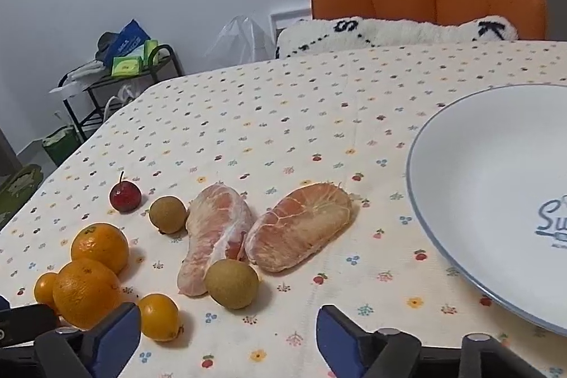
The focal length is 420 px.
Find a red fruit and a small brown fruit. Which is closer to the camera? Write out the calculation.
Red fruit: pixel (126, 194), depth ≈ 32.8 cm
Small brown fruit: pixel (166, 211), depth ≈ 28.3 cm
Depths: 28.3 < 32.8
Answer: small brown fruit
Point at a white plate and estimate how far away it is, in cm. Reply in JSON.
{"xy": [536, 186], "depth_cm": 20.3}
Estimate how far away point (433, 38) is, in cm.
59.7
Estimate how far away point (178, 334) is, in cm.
22.0
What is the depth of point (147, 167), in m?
0.39
